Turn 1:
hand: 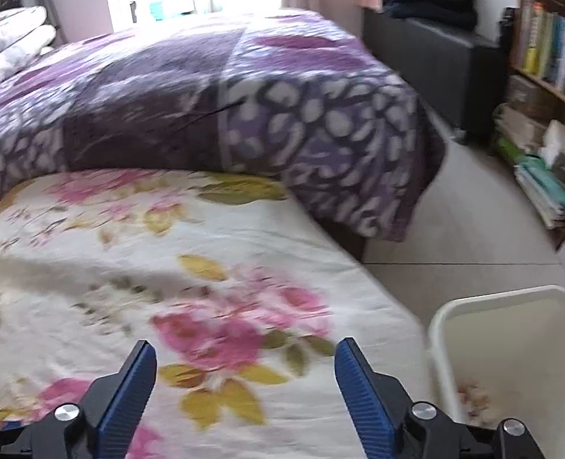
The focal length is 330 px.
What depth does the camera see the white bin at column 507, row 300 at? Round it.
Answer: ~0.27 m
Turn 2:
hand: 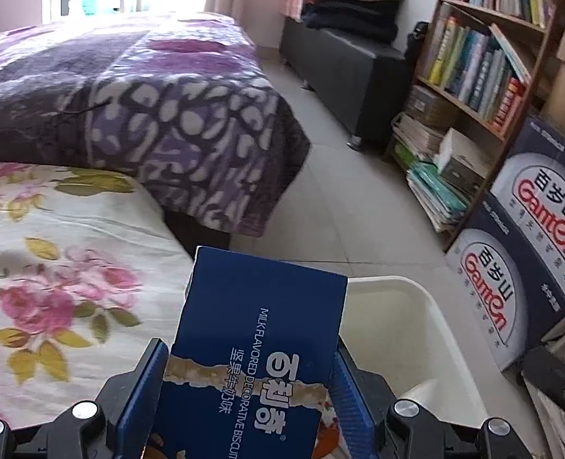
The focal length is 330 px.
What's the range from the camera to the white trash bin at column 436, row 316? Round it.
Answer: ~0.33 m
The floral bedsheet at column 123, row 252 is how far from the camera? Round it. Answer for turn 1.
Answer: ~0.30 m
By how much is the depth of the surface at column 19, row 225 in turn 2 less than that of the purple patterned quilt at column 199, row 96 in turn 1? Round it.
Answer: 0.14 m
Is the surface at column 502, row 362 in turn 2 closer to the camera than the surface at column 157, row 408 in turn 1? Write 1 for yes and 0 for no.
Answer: 0
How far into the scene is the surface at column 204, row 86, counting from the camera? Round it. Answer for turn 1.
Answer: ~0.43 m
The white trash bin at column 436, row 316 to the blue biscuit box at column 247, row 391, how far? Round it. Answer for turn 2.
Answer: ~0.30 m
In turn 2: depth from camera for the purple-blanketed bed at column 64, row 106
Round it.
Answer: ~0.39 m
